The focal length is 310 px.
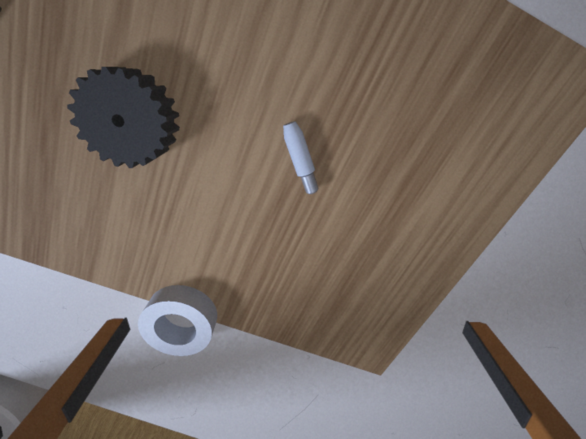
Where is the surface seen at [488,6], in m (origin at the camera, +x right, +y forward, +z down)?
(0.102, 0.161, -0.112)

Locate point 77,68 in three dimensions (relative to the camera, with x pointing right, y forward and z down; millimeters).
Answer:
(-122, 176, -86)

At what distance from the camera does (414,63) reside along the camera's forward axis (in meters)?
0.173

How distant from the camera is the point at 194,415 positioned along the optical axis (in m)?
0.311

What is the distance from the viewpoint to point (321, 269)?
0.234 meters

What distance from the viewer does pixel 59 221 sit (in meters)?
0.218

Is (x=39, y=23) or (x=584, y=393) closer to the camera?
(x=39, y=23)

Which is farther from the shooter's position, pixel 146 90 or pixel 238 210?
pixel 238 210

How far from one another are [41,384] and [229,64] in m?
0.340

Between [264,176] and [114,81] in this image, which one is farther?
[264,176]

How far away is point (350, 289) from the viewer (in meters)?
0.241

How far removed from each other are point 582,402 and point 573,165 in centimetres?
25.4

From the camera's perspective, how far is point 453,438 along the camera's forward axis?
32.5 cm

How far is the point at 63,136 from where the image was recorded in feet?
0.631

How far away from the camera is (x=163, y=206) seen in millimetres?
212

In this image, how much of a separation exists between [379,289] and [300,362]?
103 mm

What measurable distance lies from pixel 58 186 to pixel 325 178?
0.178 metres
